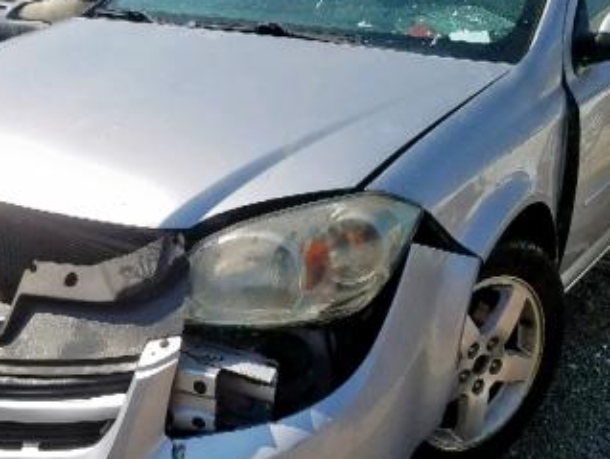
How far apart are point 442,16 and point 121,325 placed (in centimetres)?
154

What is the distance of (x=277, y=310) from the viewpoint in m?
2.24

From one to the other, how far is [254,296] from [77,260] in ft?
1.43

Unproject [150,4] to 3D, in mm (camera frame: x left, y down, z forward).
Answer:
(526, -766, 3609)

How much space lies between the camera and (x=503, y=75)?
9.63 feet

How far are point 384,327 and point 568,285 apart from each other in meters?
1.41

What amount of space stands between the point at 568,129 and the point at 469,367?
0.84 meters

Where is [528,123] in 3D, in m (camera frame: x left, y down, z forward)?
(-0.59, -0.28, 2.90)

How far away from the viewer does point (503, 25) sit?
3.17 m

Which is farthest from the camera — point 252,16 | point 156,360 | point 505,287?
point 252,16

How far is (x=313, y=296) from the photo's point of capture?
2.25 meters

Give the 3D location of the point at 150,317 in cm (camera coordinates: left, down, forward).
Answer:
(32, 18, 221)

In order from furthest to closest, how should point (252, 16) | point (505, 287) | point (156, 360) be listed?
point (252, 16) → point (505, 287) → point (156, 360)

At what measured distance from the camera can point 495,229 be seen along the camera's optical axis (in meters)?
2.65

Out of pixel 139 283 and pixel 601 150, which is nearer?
pixel 139 283

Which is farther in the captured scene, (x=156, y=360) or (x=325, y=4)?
(x=325, y=4)

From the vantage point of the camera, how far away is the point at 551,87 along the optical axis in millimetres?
3093

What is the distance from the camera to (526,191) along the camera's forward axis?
9.41 ft

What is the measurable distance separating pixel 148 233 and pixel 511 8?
4.85ft

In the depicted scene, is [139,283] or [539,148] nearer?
[139,283]

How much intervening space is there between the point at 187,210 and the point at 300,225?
242 mm

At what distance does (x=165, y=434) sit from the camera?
2.13 metres

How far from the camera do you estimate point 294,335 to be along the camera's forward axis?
2.25 m
